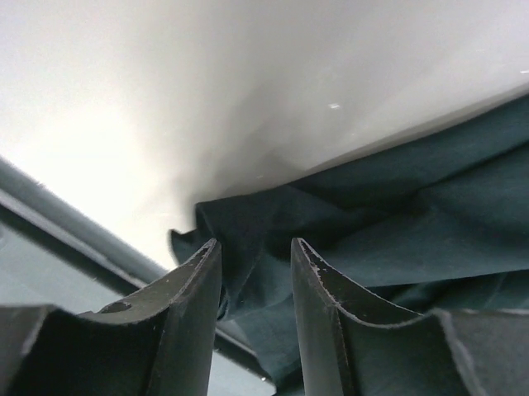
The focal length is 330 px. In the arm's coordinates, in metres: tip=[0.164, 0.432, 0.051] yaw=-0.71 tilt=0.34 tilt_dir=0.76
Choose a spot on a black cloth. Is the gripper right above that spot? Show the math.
Black cloth: at (421, 220)
Spot straight below the gripper: (255, 213)
Offset right in the picture ≈ 0.084 m
Offset up in the picture ≈ 0.004 m
Picture right, in the arm's axes = (cos(yaw), sin(yaw)) = (cos(-0.71), sin(-0.71)) = (0.758, -0.652)
Picture up, in the arm's axes = (-sin(yaw), cos(yaw)) = (0.652, 0.758)
Move = offset right × picture right + offset up × picture up = 0.084 × (0.758, -0.652) + 0.004 × (0.652, 0.758) = (0.066, -0.052) m
Goal = tip + move = (0.164, 0.432) + (0.066, -0.052) = (0.230, 0.380) m
Length of the move = √(0.066² + (-0.052)²) = 0.084 m
Lined up (within 0.02 m)? 0.084 ≥ 0.02, so no
